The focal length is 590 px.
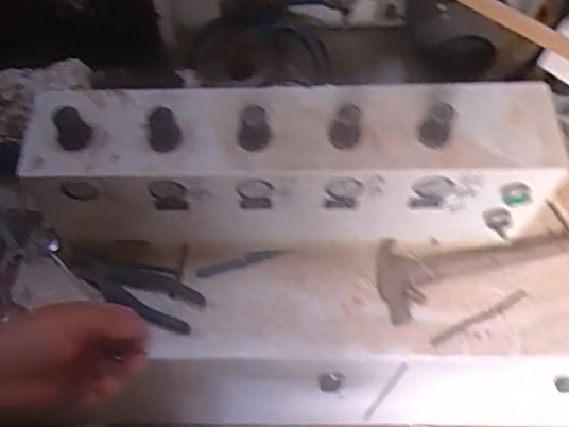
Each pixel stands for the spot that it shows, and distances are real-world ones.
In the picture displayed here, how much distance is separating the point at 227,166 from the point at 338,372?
0.34 meters

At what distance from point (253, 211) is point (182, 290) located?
14.5cm

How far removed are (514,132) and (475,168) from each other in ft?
0.22

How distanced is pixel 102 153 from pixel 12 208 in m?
0.25

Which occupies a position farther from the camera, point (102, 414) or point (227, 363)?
point (102, 414)

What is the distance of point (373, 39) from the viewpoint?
0.97 meters

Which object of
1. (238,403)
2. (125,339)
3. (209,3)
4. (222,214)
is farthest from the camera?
(238,403)

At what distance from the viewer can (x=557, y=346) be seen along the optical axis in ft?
2.43

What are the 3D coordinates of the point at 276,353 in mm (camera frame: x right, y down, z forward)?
(-10, 174, 742)

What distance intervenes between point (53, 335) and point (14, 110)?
0.44 metres

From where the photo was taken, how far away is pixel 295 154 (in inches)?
25.25

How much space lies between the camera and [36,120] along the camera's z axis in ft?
2.05

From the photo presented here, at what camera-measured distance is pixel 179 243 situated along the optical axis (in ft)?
2.57

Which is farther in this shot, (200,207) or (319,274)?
(319,274)

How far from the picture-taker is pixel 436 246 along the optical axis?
0.79 meters

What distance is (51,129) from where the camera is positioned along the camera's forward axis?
624mm

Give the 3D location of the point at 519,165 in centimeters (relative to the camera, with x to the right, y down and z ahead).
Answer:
(24.6, -5.1, 63.8)

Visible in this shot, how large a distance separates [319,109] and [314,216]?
129mm

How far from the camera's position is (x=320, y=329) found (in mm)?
750

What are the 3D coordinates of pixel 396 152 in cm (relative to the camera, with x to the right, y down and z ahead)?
(11.9, -6.5, 64.2)

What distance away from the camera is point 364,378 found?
822 mm

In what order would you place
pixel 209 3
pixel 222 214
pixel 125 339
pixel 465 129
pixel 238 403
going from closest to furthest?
pixel 125 339 → pixel 465 129 → pixel 222 214 → pixel 209 3 → pixel 238 403

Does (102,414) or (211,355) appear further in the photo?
(102,414)
